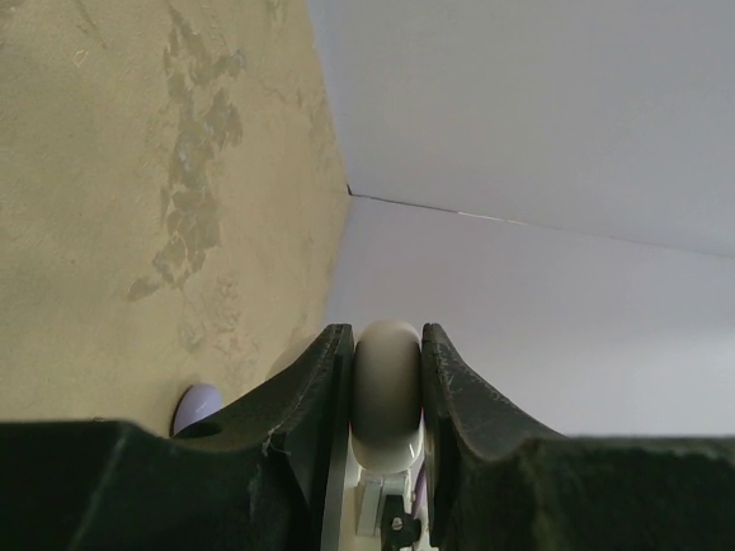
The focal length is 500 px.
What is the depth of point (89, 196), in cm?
23.9
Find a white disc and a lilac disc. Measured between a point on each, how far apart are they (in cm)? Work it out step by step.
White disc: at (387, 401), depth ≈ 12.7 cm
Lilac disc: at (201, 399), depth ≈ 38.0 cm
Gap across the image ≈ 17.5 cm
Depth gap = 38.0 - 12.7 = 25.3 cm
Total distance = sqrt(gap across the image^2 + depth gap^2) = sqrt(17.5^2 + 25.3^2) = 30.8 cm
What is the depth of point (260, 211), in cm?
47.6
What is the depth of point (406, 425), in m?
0.127
